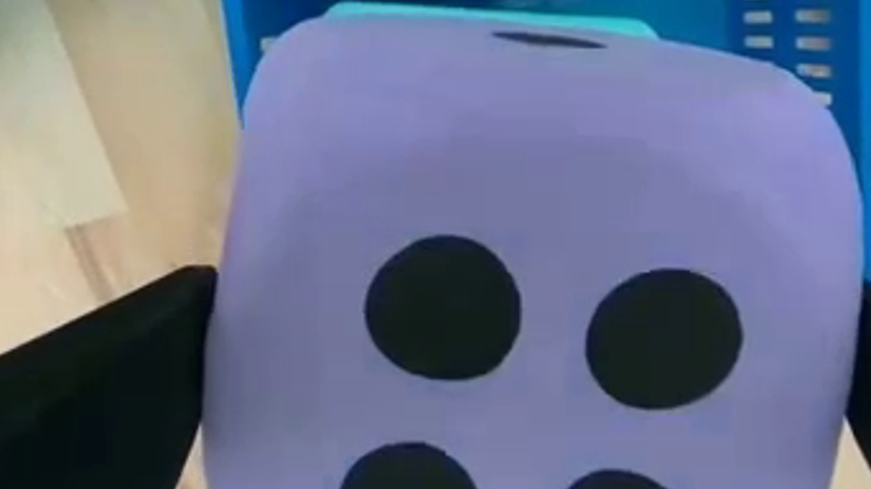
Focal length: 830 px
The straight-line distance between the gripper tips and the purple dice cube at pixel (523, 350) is 1.7cm.
